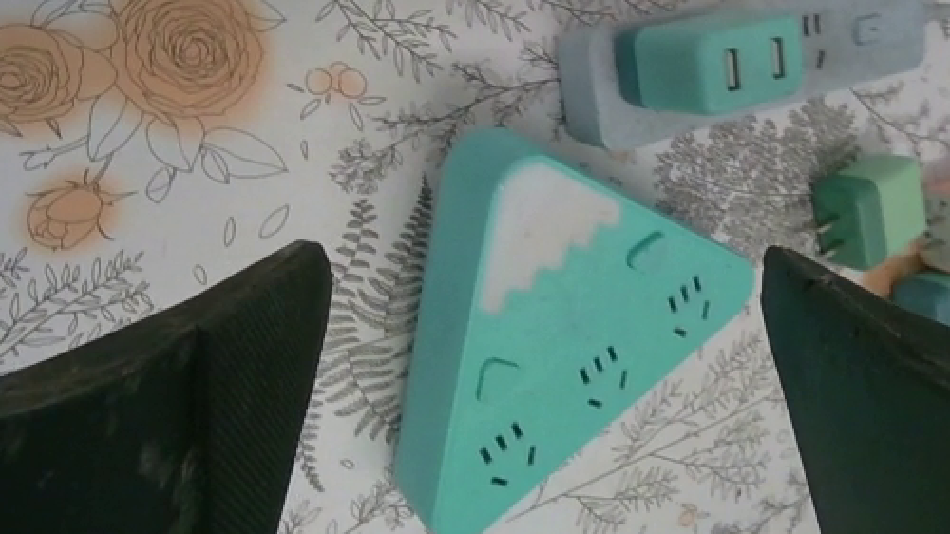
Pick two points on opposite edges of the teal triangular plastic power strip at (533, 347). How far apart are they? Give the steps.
Physical size ≈ 12.4 cm
Edges: (434, 533), (617, 192)
Size in the image = √((617 - 434)² + (533 - 192)²) = 387 px
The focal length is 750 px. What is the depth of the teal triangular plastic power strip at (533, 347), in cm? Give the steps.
Distance from the camera = focal length × physical size / size in the image = 750 × 12.4 / 387 = 24.0 cm
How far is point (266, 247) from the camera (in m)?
0.234
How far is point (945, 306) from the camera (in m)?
0.362
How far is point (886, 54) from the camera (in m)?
0.316
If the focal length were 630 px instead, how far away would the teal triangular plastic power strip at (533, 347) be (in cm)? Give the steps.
Distance from the camera = focal length × physical size / size in the image = 630 × 12.4 / 387 = 20.2 cm
